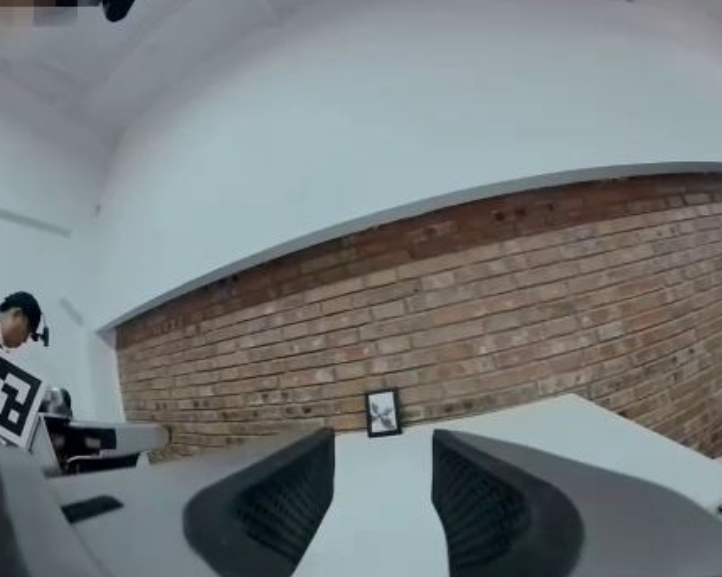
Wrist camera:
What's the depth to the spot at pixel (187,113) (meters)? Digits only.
1.260
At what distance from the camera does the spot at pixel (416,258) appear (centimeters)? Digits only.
84.0
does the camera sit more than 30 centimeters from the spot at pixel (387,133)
yes
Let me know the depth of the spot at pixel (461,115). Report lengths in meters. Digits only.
0.734
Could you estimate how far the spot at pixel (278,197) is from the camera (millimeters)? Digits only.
884
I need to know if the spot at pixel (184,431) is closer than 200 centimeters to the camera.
yes
